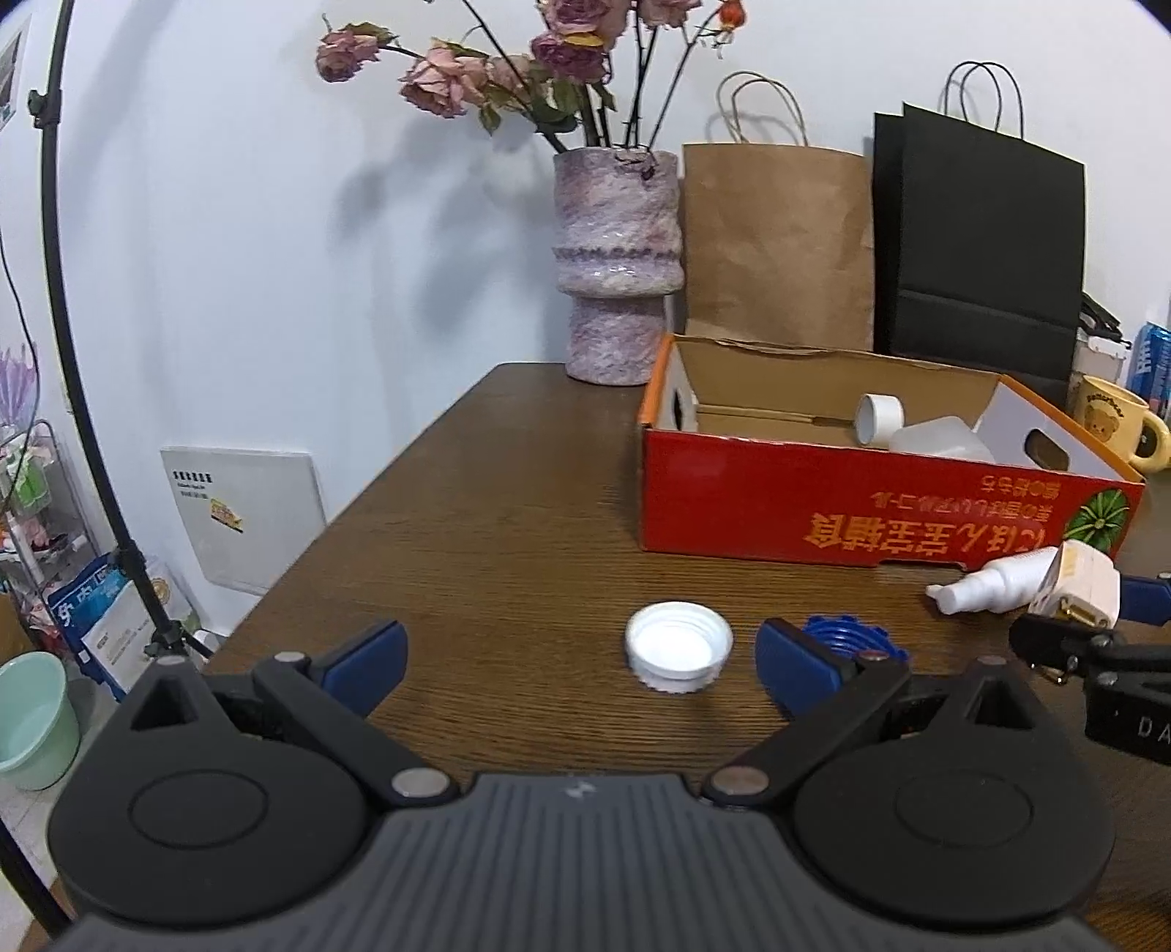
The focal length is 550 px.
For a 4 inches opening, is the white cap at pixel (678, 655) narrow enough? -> Yes
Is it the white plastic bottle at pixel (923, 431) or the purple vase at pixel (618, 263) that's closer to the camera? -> The white plastic bottle
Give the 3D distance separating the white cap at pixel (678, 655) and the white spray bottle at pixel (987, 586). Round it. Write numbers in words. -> Seven inches
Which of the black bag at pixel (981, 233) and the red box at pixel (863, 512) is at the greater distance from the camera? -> The black bag
